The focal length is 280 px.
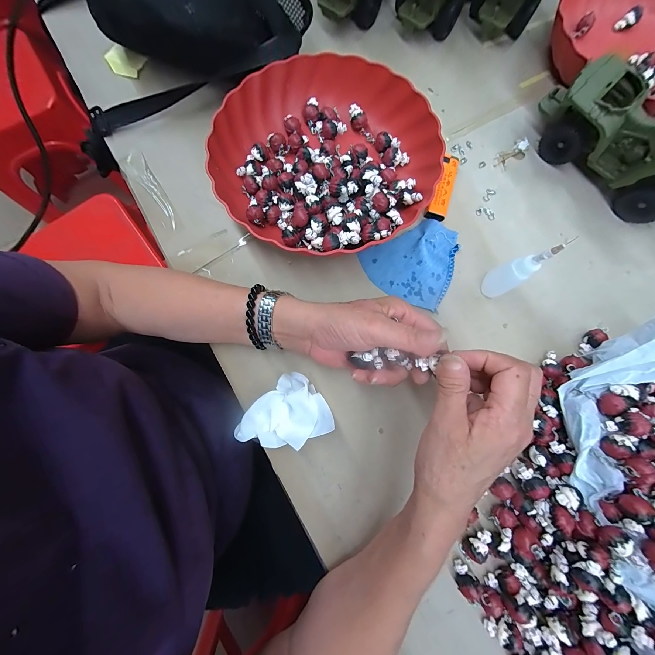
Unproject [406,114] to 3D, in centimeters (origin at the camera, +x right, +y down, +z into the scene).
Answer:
(9.3, -25.0, 32.8)

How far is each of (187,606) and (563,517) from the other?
12.11 inches

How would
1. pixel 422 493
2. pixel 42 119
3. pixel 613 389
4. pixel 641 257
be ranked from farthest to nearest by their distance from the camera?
pixel 42 119, pixel 641 257, pixel 613 389, pixel 422 493

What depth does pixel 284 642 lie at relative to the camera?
0.875 ft

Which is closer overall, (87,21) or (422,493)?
(422,493)

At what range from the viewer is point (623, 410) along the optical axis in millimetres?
242

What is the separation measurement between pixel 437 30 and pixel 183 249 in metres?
0.449

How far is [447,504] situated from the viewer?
19.0 centimetres

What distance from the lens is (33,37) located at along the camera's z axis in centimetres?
70.3

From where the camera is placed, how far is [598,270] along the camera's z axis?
0.332 metres

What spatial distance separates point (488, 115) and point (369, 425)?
16.55 inches

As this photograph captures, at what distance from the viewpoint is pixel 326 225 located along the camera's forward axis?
0.292m

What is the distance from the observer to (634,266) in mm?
331

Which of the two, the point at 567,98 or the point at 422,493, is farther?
the point at 567,98

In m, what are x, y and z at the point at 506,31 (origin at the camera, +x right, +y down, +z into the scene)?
(0.248, -0.409, 0.387)

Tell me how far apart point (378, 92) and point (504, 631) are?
22.49 inches

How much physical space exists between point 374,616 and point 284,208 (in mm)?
379

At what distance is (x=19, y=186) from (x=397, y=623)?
114.9 cm

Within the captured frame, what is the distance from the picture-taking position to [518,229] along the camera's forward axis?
13.36 inches

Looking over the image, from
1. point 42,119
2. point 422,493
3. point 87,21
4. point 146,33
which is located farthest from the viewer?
point 42,119

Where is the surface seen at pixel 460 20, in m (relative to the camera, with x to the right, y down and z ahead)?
(0.190, -0.437, 0.398)

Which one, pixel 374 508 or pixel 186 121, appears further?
pixel 186 121

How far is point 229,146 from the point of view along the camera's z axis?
317 mm
